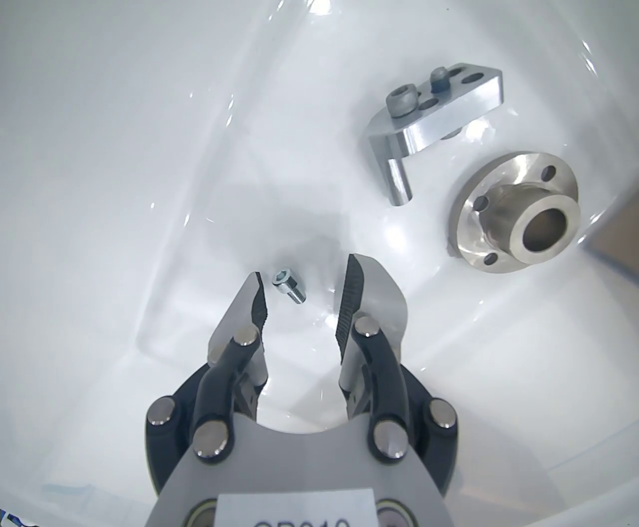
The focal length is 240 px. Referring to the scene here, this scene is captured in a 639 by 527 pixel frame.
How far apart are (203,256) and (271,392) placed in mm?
123

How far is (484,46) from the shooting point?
0.273 feet

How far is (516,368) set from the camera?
0.561ft

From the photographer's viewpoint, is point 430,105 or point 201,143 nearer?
point 430,105

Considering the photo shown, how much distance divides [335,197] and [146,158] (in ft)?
0.285

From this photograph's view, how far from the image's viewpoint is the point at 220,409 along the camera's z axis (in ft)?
0.199

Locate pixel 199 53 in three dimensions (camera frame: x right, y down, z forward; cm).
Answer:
(-4.4, -7.6, 8.6)

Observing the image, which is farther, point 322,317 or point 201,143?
point 322,317

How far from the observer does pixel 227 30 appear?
83mm

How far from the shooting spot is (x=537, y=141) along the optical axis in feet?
0.322

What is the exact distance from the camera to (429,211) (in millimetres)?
115

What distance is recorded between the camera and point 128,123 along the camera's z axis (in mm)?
97

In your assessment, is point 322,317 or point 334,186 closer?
point 334,186

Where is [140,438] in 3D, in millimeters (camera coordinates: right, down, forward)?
(-184, 191, 235)

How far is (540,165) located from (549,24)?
5.4cm

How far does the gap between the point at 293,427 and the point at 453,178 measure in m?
0.222

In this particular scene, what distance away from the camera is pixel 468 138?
0.325ft
